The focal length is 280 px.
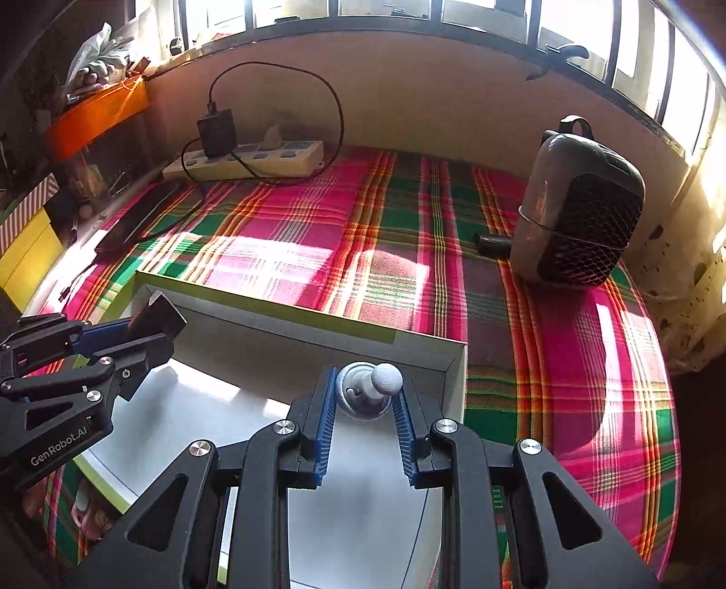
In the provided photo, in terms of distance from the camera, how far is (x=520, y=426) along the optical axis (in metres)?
0.140

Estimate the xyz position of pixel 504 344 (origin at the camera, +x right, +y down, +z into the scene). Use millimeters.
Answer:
(101, 28, 176)

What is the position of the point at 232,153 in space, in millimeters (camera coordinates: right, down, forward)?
(-184, -216, 327)

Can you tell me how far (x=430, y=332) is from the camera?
7.17 inches

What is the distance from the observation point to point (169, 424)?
0.437 feet

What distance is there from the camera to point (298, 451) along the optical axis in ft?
0.237

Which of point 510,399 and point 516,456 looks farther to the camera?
point 510,399

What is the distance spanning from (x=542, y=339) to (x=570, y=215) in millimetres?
94

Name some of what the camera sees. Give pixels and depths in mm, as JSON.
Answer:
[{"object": "white earbud", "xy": [369, 389], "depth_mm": 99}]

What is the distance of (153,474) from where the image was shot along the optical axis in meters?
0.111

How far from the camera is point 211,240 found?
23.9 cm

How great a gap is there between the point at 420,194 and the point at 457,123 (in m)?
0.158

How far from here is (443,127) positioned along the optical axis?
33.7 cm

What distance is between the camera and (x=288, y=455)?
0.070 m

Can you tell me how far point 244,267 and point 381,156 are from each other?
26.4cm

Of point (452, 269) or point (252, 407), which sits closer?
point (252, 407)

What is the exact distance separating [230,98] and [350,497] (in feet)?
1.771

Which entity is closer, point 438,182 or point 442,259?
point 442,259
